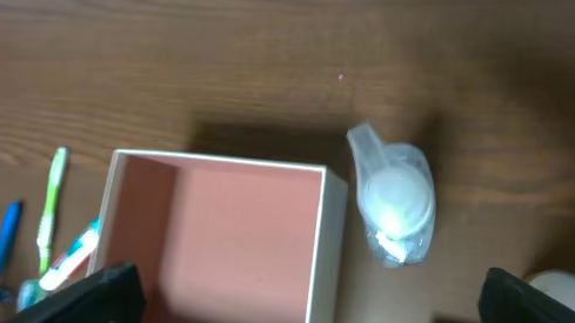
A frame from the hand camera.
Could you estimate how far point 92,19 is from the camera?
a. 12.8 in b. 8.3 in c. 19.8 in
c
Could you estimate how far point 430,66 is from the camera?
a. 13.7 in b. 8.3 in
a
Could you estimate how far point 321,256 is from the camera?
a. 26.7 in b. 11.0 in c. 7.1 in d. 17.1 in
b
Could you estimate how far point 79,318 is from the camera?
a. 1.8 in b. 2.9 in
b
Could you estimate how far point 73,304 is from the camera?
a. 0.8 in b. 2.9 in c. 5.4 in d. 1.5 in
b
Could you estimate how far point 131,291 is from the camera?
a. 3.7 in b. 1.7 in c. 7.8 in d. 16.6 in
a
